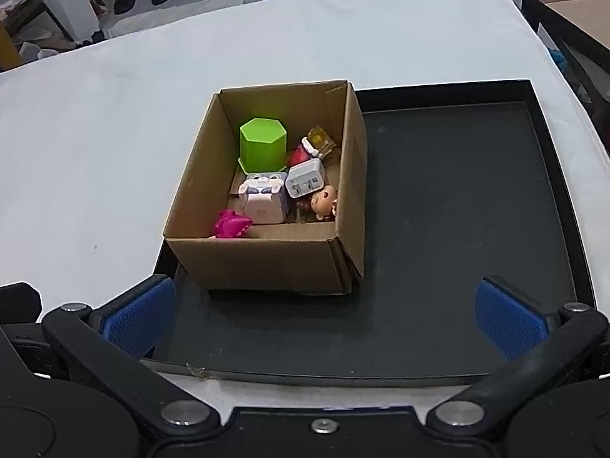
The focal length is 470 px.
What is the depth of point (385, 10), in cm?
81.0
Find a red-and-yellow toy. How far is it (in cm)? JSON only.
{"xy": [311, 145], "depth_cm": 53.3}
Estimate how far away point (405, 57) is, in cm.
69.6
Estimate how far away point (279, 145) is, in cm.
52.4
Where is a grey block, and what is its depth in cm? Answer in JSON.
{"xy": [306, 183], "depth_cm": 48.3}
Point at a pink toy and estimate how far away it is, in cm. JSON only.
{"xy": [233, 224], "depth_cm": 46.9}
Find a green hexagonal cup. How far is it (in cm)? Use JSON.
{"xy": [262, 145], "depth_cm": 50.9}
